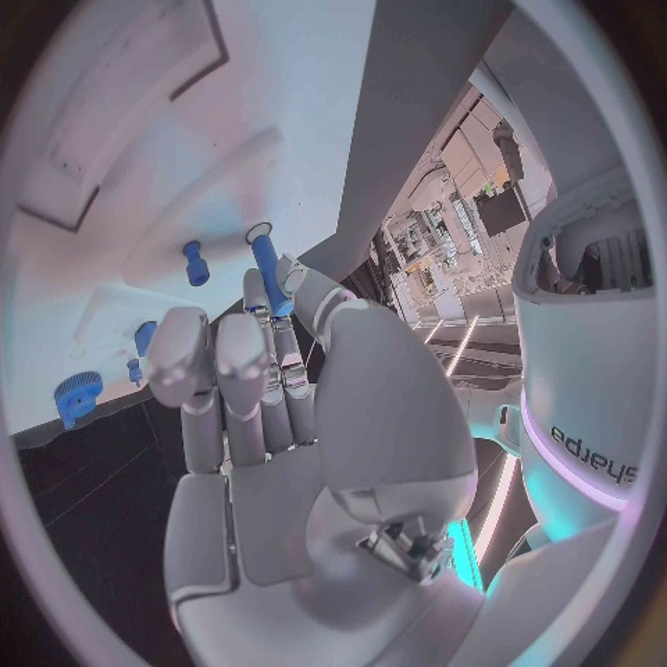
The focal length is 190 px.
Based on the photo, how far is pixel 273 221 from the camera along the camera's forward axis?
0.445 ft

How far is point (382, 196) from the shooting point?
0.225m

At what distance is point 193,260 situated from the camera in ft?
0.296

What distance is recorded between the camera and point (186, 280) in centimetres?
11.7

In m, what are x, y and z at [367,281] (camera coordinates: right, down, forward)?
(0.156, -0.162, 0.707)

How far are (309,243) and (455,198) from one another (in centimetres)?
304.7

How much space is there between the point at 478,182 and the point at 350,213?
2.121 meters

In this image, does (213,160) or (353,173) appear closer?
(213,160)

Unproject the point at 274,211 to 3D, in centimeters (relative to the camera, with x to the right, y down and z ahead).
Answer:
(-4.0, -7.4, 12.7)

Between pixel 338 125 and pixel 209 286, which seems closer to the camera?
pixel 338 125

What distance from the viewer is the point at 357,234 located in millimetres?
304

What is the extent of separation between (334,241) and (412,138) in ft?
0.516

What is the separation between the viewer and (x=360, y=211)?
230 millimetres

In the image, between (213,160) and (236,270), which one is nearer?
(213,160)

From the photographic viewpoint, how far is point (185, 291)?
0.415ft

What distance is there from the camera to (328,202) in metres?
0.163

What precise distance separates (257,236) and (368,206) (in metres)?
0.169
